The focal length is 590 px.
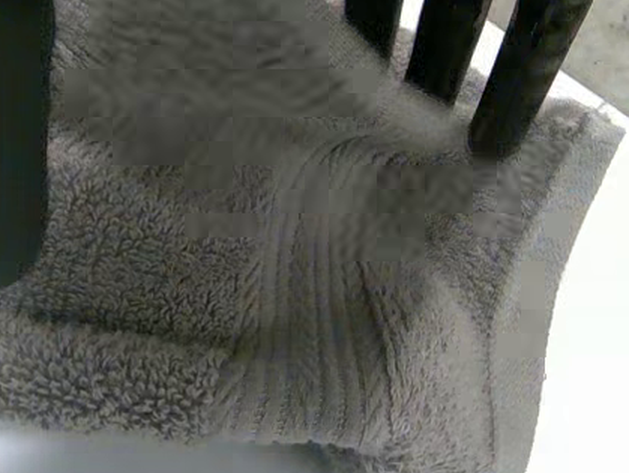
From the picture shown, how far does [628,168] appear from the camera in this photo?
0.571 m

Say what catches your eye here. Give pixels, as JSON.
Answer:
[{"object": "folded towel", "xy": [252, 268]}]

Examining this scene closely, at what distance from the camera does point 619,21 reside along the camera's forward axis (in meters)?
0.632

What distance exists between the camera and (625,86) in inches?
25.58

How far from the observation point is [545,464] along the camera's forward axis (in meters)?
0.317
